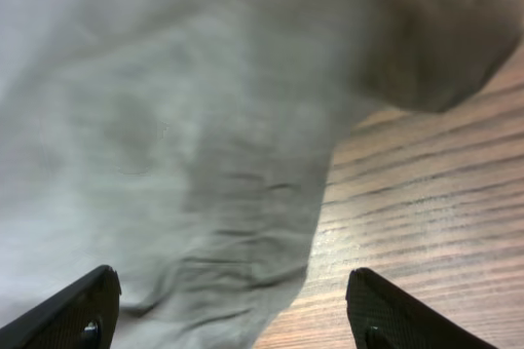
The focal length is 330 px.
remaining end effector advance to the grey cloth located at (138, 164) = 8.1 centimeters
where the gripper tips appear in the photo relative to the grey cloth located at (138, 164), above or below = below
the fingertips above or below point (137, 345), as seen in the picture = above
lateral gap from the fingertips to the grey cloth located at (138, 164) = 4.8 centimeters to the left
